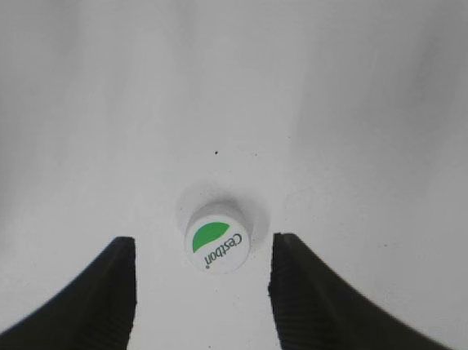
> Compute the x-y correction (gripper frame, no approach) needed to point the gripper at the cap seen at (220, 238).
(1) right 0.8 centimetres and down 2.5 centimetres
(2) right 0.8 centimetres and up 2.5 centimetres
(1) right 0.8 centimetres and down 2.5 centimetres
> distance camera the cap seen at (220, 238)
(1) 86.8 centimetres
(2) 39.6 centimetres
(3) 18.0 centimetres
(3) 18.0 centimetres
